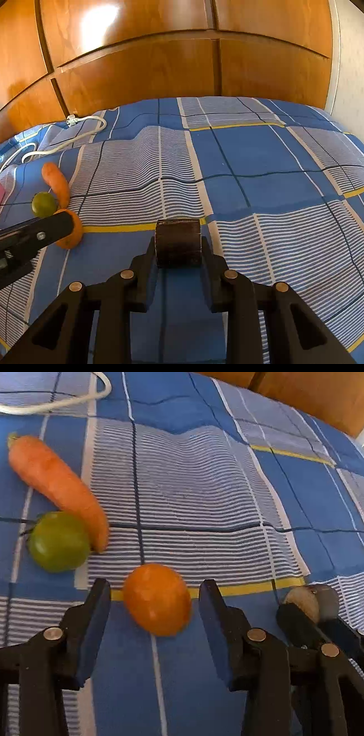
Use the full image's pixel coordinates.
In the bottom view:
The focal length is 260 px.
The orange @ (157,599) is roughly 3.2 centimeters across.
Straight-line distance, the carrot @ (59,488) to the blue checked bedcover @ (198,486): 10.7 centimeters.
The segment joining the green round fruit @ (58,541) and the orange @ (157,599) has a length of 5.7 centimeters.
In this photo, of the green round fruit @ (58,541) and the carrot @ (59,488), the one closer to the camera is the green round fruit.
